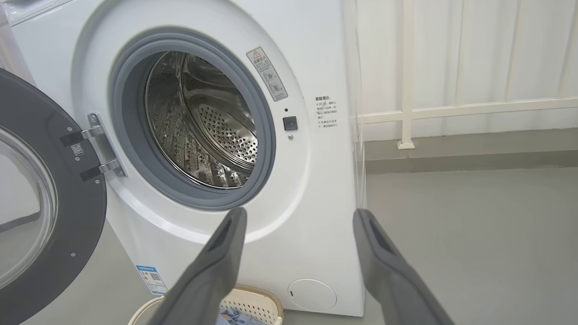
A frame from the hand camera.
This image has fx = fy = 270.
What is the true 3D distance from point x=290, y=174 to point x=433, y=173?
a) 0.29 metres
b) 0.47 metres
c) 0.75 metres
c) 0.75 metres
For this photo, is point x=156, y=244 or point x=491, y=70 closer to the camera?
a) point x=156, y=244
b) point x=491, y=70
a) point x=156, y=244
What's the distance from my viewpoint to point x=490, y=3?
a) 0.51 metres
b) 0.86 metres
b) 0.86 metres
Which is closest to the camera between point x=439, y=54 and point x=290, y=174?
a) point x=439, y=54
b) point x=290, y=174
b) point x=290, y=174
How far off is point x=156, y=244 from point x=490, y=3?
a) 2.22 metres
b) 1.22 metres
b) 1.22 metres
How much distance separates the camera from point x=64, y=319?
a) 1.43 metres
b) 5.97 metres
c) 0.70 metres
d) 2.92 metres
c) 0.70 metres
